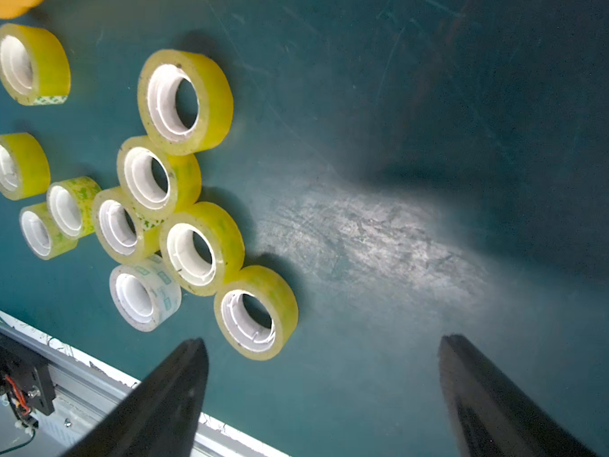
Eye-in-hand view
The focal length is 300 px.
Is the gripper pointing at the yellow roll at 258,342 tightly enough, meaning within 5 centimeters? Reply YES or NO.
NO.
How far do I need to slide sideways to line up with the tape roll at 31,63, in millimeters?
181 millimeters to the left.
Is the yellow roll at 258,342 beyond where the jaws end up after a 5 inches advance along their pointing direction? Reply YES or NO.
NO.
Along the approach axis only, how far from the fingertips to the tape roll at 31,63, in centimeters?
14.1 centimeters.
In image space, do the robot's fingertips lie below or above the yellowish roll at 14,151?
Below.
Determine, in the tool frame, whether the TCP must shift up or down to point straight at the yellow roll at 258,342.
Down.
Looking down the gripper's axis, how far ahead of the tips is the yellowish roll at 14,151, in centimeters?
14.8 centimeters.
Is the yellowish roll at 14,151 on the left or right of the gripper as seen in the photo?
Left.
